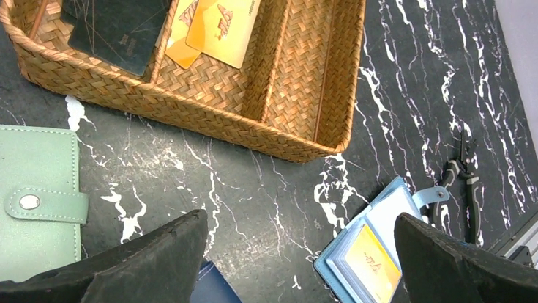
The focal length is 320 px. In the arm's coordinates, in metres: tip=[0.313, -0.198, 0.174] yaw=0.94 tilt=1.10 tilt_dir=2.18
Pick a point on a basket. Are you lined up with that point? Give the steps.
Basket: at (219, 117)
Going straight down, the gripper lands at: (206, 217)
Gap right in the image ≈ -0.009 m (measured parallel to the ground, though from here the point appears right of the landing spot)
Gap up in the image ≈ 0.075 m
Image right, in the arm's axes = (cos(yaw), sin(yaw)) = (cos(0.94), sin(0.94)) = (0.590, 0.808)
Image up, in the arm's axes = (-sin(yaw), cos(yaw)) = (-0.808, 0.590)
Move = gap right × image right + gap up × image up = -0.009 × (0.590, 0.808) + 0.075 × (-0.808, 0.590) = (-0.066, 0.037) m
Target = tip + move = (0.313, -0.198) + (-0.066, 0.037) = (0.247, -0.161) m
Distance to move = √((-0.066)² + 0.037²) = 0.076 m
Lined up (within 0.02 m)? 0.076 ≥ 0.02, so no
